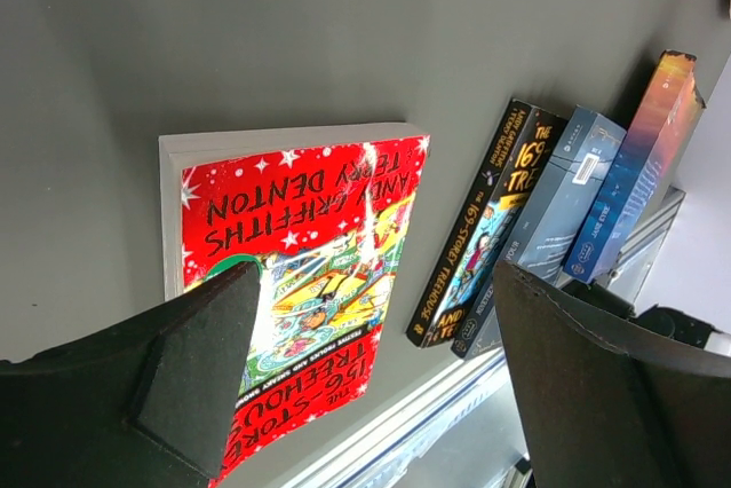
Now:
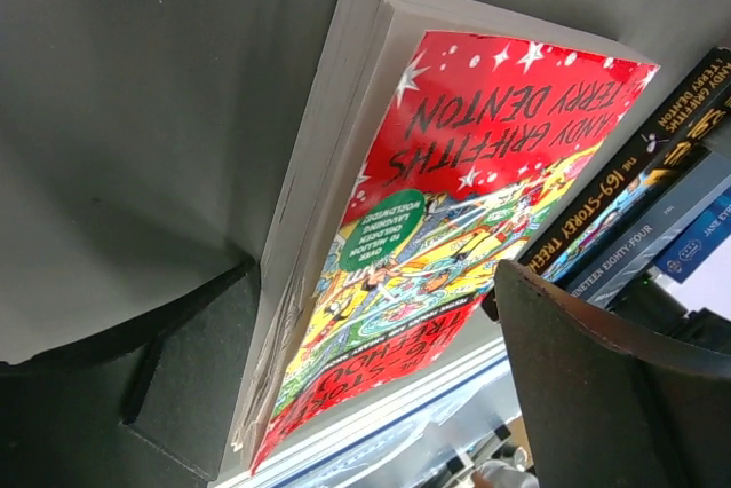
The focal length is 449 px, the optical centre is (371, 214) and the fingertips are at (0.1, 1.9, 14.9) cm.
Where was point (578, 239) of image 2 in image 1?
[461, 264]
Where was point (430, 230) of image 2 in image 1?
[279, 280]
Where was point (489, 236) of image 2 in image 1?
[346, 277]
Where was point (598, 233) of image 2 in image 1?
[481, 255]
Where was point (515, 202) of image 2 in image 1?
[354, 248]
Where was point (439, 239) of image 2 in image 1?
[293, 286]
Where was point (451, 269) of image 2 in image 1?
[324, 308]
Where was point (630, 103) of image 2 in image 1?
[422, 162]
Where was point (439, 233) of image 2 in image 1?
[289, 280]
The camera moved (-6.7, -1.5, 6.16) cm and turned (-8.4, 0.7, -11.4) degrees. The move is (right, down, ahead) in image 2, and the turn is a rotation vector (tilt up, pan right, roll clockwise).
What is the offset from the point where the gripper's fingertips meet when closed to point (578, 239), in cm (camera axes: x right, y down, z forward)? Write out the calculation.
Same point in image 1: (461, 264)
Lens distortion: small
Without the rotation = (461, 264) rotated by (8.4, -0.7, 11.4) degrees = (450, 214)
Parallax in x = 450 - 578 = -128 px
Pixels from centre = 450 - 371 = 79 px
Depth = (focal length * move right - pixels from centre * move ahead) / parallax = (449 * (-6.7) - 79 * 6.16) / (-128) = (-3008.3 - 486.64) / (-128) = -3494.94 / (-128) = 27.3 cm
Right of the camera = (x - centre x) * depth / focal length = (578 - 371) * 27.3 / 449 = 12.6 cm
Down from the camera = (y - centre y) * depth / focal length = (239 - 214) * 27.3 / 449 = 1.5 cm
From the fingertips = (right, down, depth) - fingertips = (12.6, 1.5, 27.3) - (0.1, 1.9, 14.9) = (12.5, -0.4, 12.4) cm
Is that point where the fingertips would close? no
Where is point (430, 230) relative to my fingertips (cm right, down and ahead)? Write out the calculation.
Same point in image 1: (279, 280)
Lens distortion: small
Without the rotation = (279, 280) rotated by (8.4, -0.7, 11.4) degrees = (269, 194)
Parallax in x = 269 - 430 = -161 px
Pixels from centre = 269 - 371 = -102 px
Depth = (focal length * move right - pixels from centre * move ahead) / parallax = (449 * (-6.7) - (-102) * 6.16) / (-161) = (-3008.3 - (-628.32)) / (-161) = -2379.98 / (-161) = 14.8 cm
Right of the camera = (x - centre x) * depth / focal length = (430 - 371) * 14.8 / 449 = 1.9 cm
Down from the camera = (y - centre y) * depth / focal length = (230 - 214) * 14.8 / 449 = 0.5 cm
From the fingertips = (right, down, depth) - fingertips = (1.9, 0.5, 14.8) - (0.1, 1.9, 14.9) = (1.8, -1.4, -0.1) cm
Is that point where the fingertips would close? maybe
